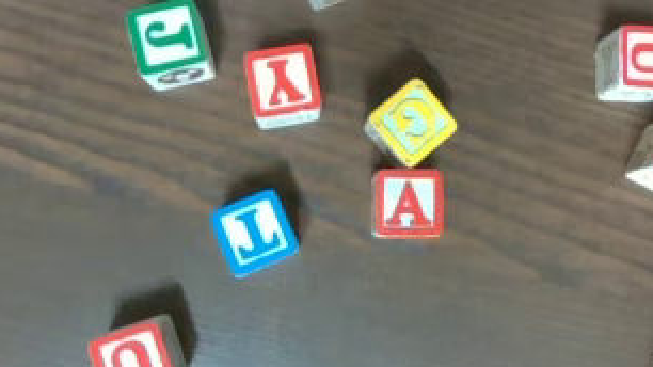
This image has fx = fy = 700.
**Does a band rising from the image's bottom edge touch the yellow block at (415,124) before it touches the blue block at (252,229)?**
no

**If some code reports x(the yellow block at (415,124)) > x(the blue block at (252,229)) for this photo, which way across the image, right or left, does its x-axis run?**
right

